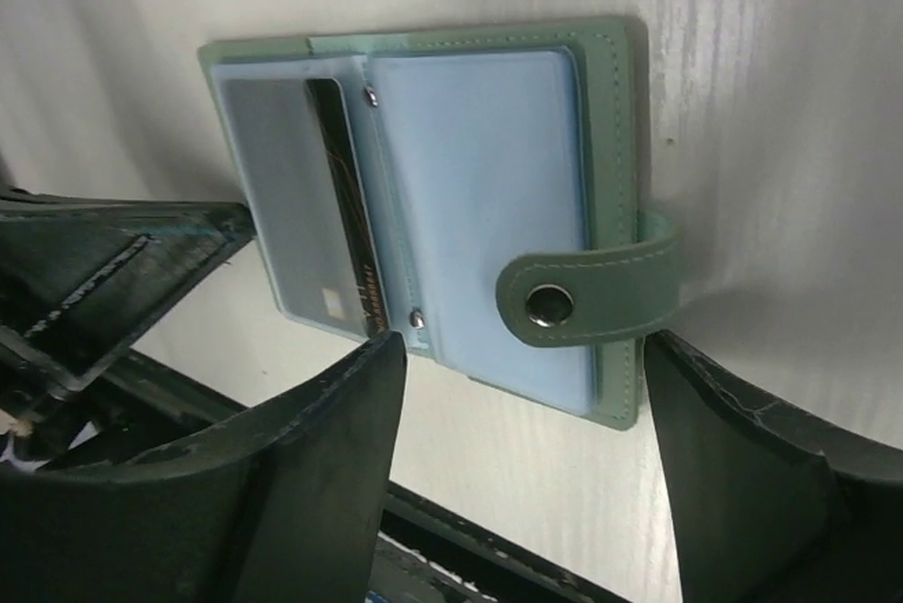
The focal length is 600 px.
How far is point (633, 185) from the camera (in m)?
0.133
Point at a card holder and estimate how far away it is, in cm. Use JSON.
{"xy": [450, 134], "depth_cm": 14.6}
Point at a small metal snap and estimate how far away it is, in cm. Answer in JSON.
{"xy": [548, 300], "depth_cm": 12.2}
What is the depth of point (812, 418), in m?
0.090
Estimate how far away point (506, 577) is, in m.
0.247
